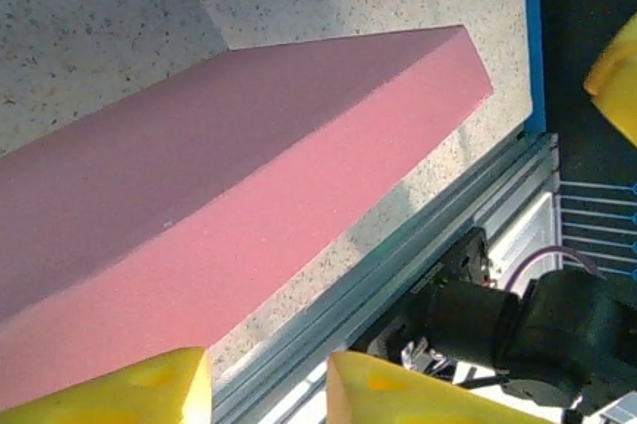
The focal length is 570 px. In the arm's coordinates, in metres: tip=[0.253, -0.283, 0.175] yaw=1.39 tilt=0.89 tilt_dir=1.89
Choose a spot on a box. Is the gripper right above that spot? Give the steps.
Box: pixel (187, 201)
Where the gripper would land: (153, 332)
Error right in the picture: about 0.016 m
Error up in the picture: about 0.023 m
Picture right, in the arm's axes = (cos(yaw), sin(yaw)) = (cos(1.39), sin(1.39)) = (0.180, 0.984)
Picture up, in the arm's axes = (-sin(yaw), cos(yaw)) = (-0.984, 0.180)
Move = error right * picture right + error up * picture up = 0.016 * (0.180, 0.984) + 0.023 * (-0.984, 0.180) = (-0.020, 0.020) m
Target = tip + move = (0.253, -0.283) + (-0.020, 0.020) = (0.233, -0.263) m
Distance to move = sqrt((-0.020)^2 + 0.020^2) = 0.028 m
Lined up (within 0.02 m)? 0.028 >= 0.02, so no
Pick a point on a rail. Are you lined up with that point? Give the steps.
Rail: pixel (377, 289)
Where the gripper would land: (153, 332)
Error right in the picture: about 0.297 m
Error up in the picture: about -0.083 m, ignoring height (the point only appears above the landing spot because of the viewpoint)
Picture right, in the arm's axes = (cos(yaw), sin(yaw)) = (cos(1.39), sin(1.39)) = (0.180, 0.984)
Picture up, in the arm's axes = (-sin(yaw), cos(yaw)) = (-0.984, 0.180)
Move = error right * picture right + error up * picture up = 0.297 * (0.180, 0.984) + (-0.083) * (-0.984, 0.180) = (0.135, 0.277) m
Target = tip + move = (0.253, -0.283) + (0.135, 0.277) = (0.388, -0.006) m
Distance to move = sqrt(0.135^2 + 0.277^2) = 0.308 m
Lined up (within 0.02 m)? 0.308 >= 0.02, so no
